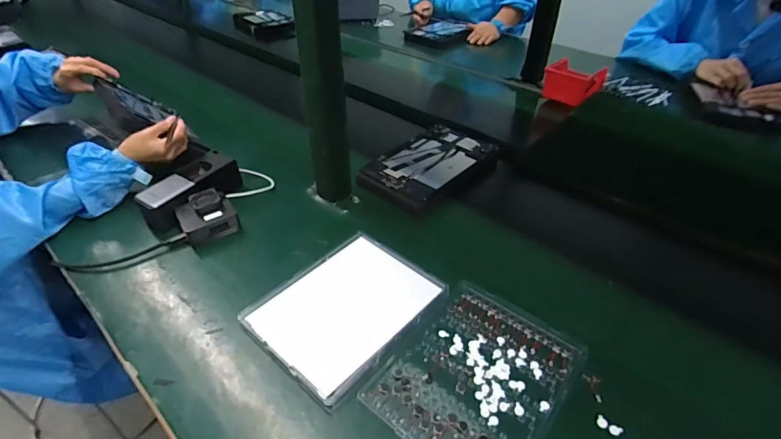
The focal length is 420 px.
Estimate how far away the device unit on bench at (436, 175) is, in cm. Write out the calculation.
Edges: (356, 181), (497, 147)
Actual span ≈ 26.9 cm
Span in the image = √((497 - 356)² + (181 - 147)²) = 145 px
Depth = focal length × actual span / span in the image = 420 × 26.9 / 145 = 77.9 cm
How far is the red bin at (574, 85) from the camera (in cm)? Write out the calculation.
Edges: (544, 70), (603, 84)
Actual span ≈ 15.1 cm
Span in the image = √((603 - 544)² + (84 - 70)²) = 61 px
Depth = focal length × actual span / span in the image = 420 × 15.1 / 61 = 104.0 cm
